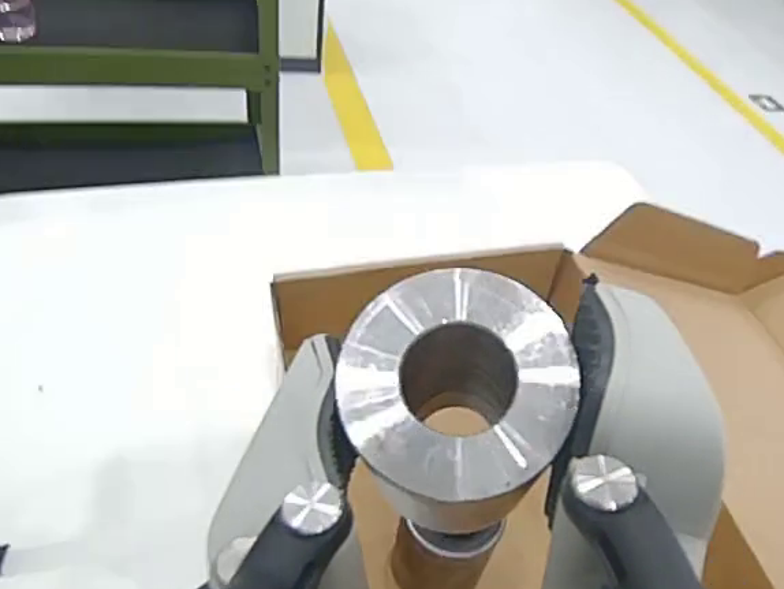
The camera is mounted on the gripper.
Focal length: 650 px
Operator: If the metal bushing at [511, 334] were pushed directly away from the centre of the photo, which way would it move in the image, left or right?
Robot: Right.
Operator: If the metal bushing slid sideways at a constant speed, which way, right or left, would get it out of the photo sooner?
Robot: Right.
